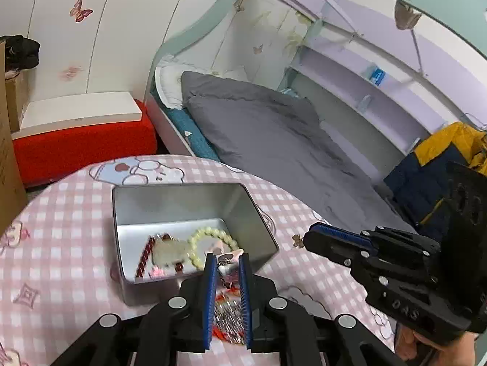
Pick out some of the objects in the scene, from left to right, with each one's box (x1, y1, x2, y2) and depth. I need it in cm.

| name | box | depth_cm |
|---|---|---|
| gray metal box | [113, 183, 279, 305] | 22.7 |
| white pillow | [155, 55, 248, 109] | 109.6 |
| gray blanket | [181, 72, 413, 232] | 105.3 |
| yellow beaded bracelet | [188, 227, 239, 270] | 23.6 |

